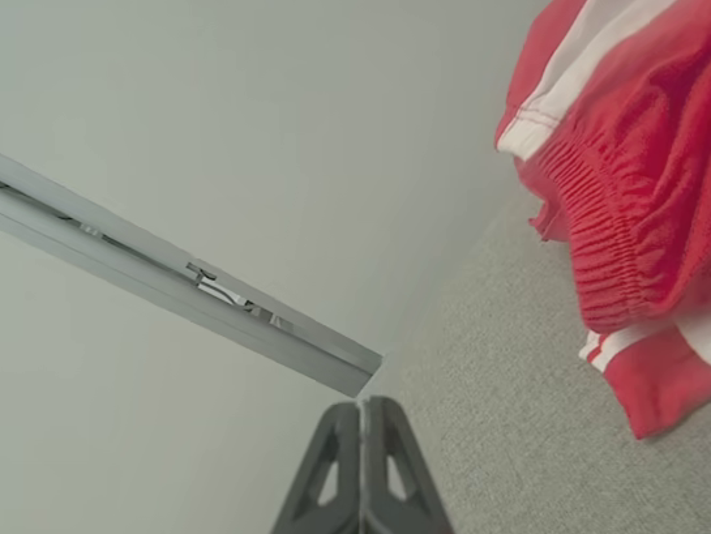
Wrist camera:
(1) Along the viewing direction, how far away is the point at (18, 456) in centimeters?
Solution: 79.7 cm
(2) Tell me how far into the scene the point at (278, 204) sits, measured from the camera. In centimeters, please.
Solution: 70.7 cm
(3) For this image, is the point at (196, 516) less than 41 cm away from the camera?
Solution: no
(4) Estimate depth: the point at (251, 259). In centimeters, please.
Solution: 72.8 cm
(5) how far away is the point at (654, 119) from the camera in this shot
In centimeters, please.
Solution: 22.7 cm
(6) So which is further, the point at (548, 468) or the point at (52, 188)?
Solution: the point at (52, 188)
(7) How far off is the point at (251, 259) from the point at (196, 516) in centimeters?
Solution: 38.1 cm
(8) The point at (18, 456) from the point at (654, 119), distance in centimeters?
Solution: 83.3 cm
